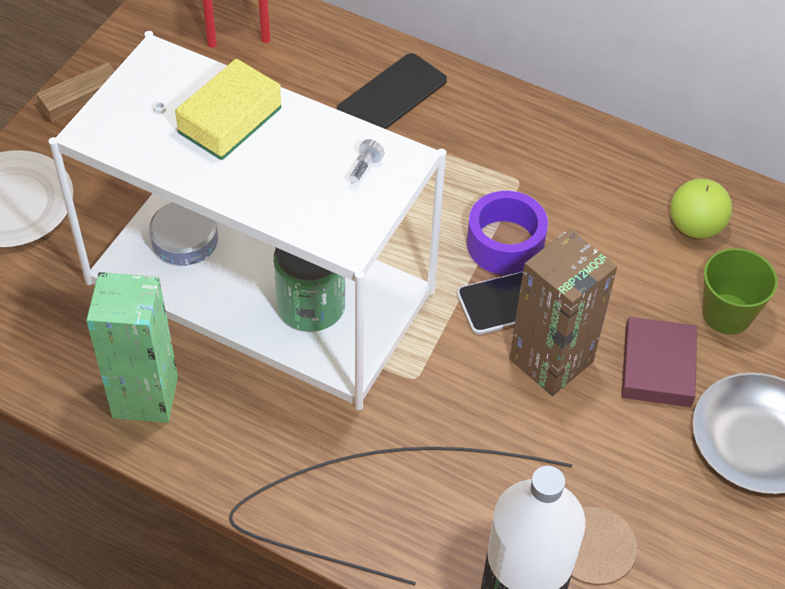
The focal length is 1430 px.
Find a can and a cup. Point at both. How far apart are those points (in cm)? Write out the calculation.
Can: pixel (182, 235), depth: about 178.8 cm
Cup: pixel (736, 286), depth: about 180.1 cm
Offset in the image plane: about 70.0 cm
Depth offset = 180.1 - 178.8 = 1.3 cm
Straight-line distance = sqrt(offset in the image plane^2 + depth offset^2) = sqrt(70.0^2 + 1.3^2) = 70.0 cm
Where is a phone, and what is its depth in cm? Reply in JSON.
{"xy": [394, 92], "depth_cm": 200.0}
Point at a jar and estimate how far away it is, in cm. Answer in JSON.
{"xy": [307, 293], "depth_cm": 167.7}
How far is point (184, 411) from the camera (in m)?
1.70
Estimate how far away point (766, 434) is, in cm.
169.4
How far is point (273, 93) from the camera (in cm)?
159.3
